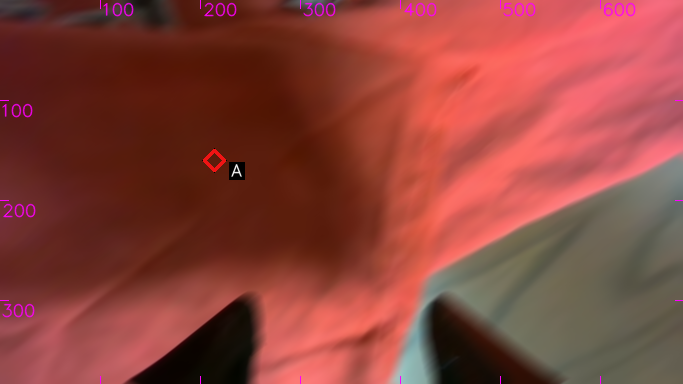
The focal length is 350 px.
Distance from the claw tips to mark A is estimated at 0.06 m.
